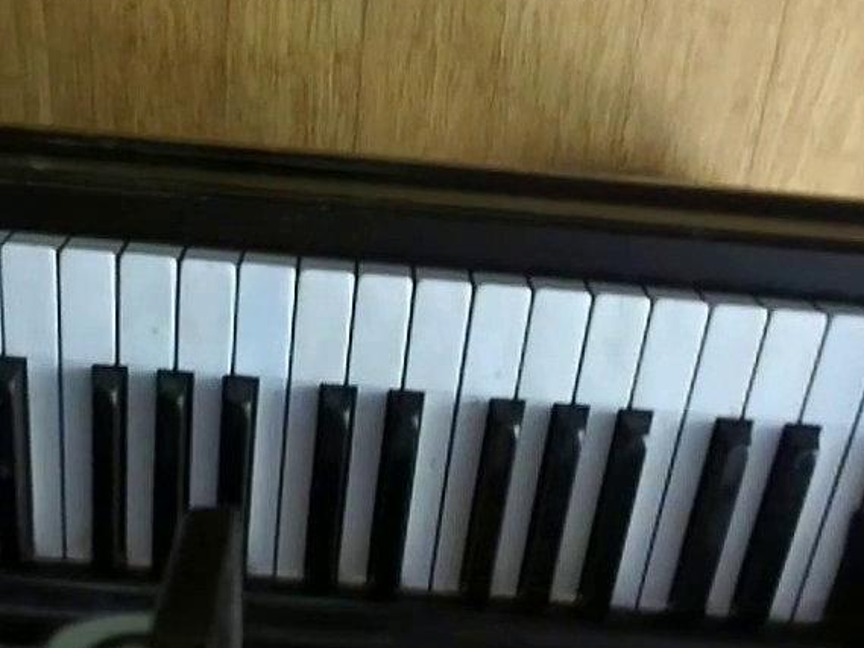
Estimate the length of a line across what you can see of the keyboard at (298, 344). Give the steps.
Actual size: about 19.2 cm
Edges: (277, 594), (314, 158)
Size in the image = sqrt((314 - 277)^2 + (594 - 158)^2) = 438 px
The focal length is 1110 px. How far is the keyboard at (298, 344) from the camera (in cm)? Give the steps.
Distance from the camera = focal length * actual size / size in the image = 1110 * 19.2 / 438 = 48.7 cm
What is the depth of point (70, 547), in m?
0.496
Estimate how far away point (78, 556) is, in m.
0.498
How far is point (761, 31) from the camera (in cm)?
107.6
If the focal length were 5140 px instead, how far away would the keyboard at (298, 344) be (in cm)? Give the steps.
Distance from the camera = focal length * actual size / size in the image = 5140 * 19.2 / 438 = 225.3 cm
